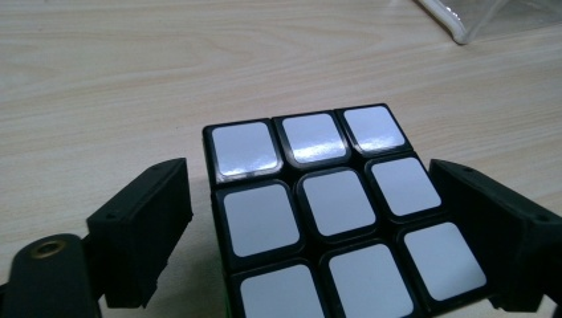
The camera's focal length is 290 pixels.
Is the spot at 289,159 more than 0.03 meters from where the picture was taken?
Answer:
yes
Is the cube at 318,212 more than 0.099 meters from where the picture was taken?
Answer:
no
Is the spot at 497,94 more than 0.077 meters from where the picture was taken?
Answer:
yes
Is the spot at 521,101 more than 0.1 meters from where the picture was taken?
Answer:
yes
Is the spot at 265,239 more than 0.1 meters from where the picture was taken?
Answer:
no
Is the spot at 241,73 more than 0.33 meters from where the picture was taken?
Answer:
no
